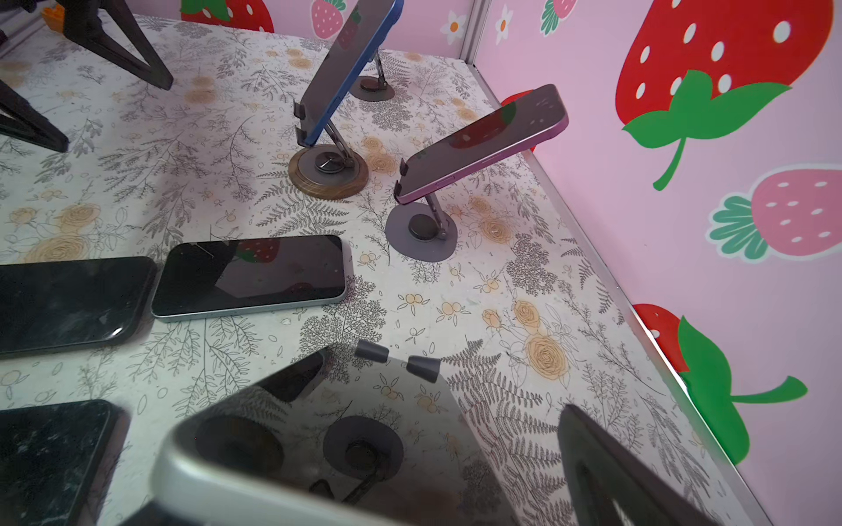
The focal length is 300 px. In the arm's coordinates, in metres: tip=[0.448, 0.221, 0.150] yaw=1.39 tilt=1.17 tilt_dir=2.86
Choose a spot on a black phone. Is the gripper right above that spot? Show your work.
Black phone: pixel (68, 303)
Going straight down, the gripper lands at: (364, 471)
Offset right in the picture ≈ -0.223 m
Offset up in the picture ≈ 0.091 m
Picture right, in the arm's axes = (cos(yaw), sin(yaw)) = (cos(1.39), sin(1.39)) = (0.180, 0.984)
Picture up, in the arm's axes = (-sin(yaw), cos(yaw)) = (-0.984, 0.180)
Move = offset right × picture right + offset up × picture up = -0.223 × (0.180, 0.984) + 0.091 × (-0.984, 0.180) = (-0.130, -0.203) m
Goal = tip + move = (0.448, 0.221) + (-0.130, -0.203) = (0.318, 0.018) m
Distance to move = √((-0.130)² + (-0.203)²) = 0.241 m
Lined up (within 0.02 m)? 0.241 ≥ 0.02, so no
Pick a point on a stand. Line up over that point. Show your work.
Stand: pixel (329, 170)
Going straight down, the gripper lands at: (364, 471)
Offset right in the picture ≈ -0.070 m
Offset up in the picture ≈ 0.272 m
Picture right, in the arm's axes = (cos(yaw), sin(yaw)) = (cos(1.39), sin(1.39)) = (0.180, 0.984)
Picture up, in the arm's axes = (-sin(yaw), cos(yaw)) = (-0.984, 0.180)
Move = offset right × picture right + offset up × picture up = -0.070 × (0.180, 0.984) + 0.272 × (-0.984, 0.180) = (-0.280, -0.020) m
Goal = tip + move = (0.448, 0.221) + (-0.280, -0.020) = (0.168, 0.201) m
Distance to move = √((-0.280)² + (-0.020)²) = 0.281 m
Already lined up (within 0.02 m)? 0.281 ≥ 0.02, so no
